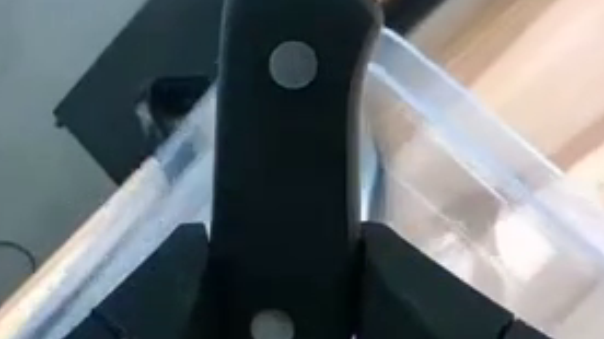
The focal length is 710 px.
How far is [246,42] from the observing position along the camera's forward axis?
0.297 feet

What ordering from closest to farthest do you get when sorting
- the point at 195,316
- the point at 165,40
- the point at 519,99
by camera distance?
1. the point at 195,316
2. the point at 519,99
3. the point at 165,40

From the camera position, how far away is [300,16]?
0.296 ft

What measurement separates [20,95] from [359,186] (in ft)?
4.363

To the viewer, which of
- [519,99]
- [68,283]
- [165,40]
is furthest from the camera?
[165,40]

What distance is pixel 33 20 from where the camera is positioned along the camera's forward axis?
1279mm

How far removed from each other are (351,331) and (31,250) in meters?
1.349

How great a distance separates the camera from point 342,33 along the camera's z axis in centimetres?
9.1

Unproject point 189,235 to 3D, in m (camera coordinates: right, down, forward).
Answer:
(-0.017, 0.009, 0.101)

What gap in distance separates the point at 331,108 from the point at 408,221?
0.890ft

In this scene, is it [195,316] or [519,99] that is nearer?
[195,316]

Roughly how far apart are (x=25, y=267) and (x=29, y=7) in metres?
0.504

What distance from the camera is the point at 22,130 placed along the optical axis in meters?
1.308

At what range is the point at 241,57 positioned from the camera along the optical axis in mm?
91

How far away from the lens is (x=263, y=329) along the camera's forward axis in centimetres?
9.9

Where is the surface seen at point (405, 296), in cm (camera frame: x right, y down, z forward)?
(1.1, 1.4, 8.3)

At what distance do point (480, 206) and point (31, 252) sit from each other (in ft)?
3.824

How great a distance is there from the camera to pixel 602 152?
338mm

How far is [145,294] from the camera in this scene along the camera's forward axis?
3.17 inches

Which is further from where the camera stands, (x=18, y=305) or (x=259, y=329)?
(x=18, y=305)

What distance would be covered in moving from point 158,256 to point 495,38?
11.05 inches

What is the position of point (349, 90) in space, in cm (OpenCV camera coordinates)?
(0.6, -1.0, 9.3)
